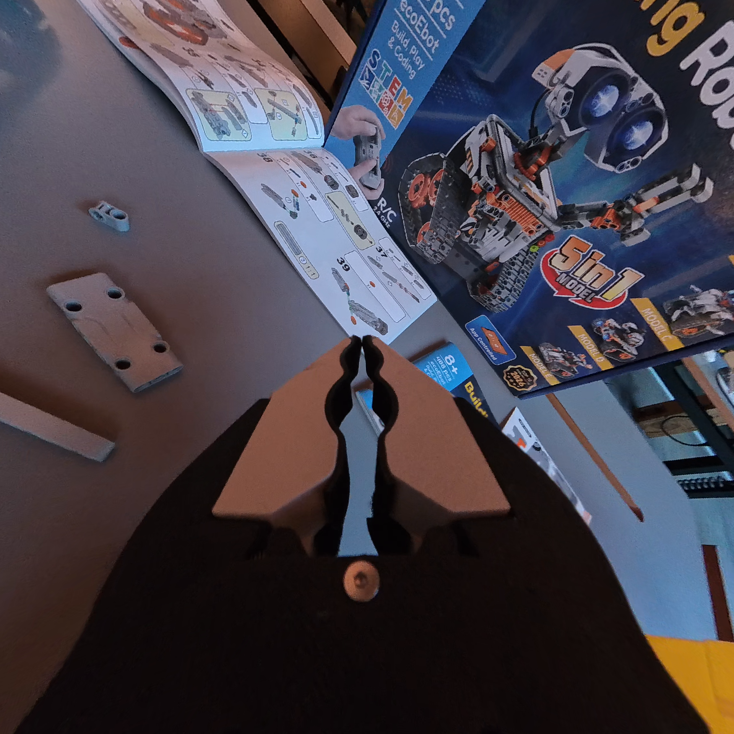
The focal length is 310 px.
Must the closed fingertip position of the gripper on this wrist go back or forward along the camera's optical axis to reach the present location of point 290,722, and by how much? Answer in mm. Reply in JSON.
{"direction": "back", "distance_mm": 116}

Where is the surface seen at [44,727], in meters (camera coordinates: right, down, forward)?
(-0.042, 0.047, 0.040)

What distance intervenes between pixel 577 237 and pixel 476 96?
11.6 centimetres

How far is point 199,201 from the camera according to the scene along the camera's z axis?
19.8 cm

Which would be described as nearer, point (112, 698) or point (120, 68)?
point (112, 698)

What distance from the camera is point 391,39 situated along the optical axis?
0.216 metres

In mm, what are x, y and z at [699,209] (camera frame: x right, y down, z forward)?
(186, -88, 172)

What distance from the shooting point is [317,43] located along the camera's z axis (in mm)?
377

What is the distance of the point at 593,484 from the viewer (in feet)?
1.122

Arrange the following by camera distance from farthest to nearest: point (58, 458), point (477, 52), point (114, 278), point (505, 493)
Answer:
point (477, 52)
point (114, 278)
point (58, 458)
point (505, 493)

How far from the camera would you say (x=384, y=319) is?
9.92 inches

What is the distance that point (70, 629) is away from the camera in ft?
0.343

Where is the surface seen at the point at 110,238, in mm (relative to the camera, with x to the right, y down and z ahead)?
(-133, -67, 160)

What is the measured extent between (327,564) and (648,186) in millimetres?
254

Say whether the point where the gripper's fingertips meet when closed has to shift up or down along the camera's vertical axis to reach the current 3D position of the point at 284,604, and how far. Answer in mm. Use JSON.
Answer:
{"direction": "down", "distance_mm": 50}

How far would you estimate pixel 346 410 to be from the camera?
0.362 feet

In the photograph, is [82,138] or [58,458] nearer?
[58,458]

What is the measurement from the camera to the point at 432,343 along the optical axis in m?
0.277

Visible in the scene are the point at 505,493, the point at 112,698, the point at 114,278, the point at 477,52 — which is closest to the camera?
the point at 112,698

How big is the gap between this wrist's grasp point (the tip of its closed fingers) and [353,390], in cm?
6.4

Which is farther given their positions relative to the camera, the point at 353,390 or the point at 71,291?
the point at 353,390

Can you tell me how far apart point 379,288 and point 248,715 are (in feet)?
0.826

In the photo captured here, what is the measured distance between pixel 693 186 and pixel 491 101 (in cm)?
12.7

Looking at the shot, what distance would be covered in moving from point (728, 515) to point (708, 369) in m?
2.969

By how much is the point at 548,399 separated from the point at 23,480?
41.8 centimetres

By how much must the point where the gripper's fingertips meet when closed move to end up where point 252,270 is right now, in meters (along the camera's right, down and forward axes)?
(-0.073, -0.049, 0.047)

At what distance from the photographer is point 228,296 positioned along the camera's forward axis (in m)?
0.183
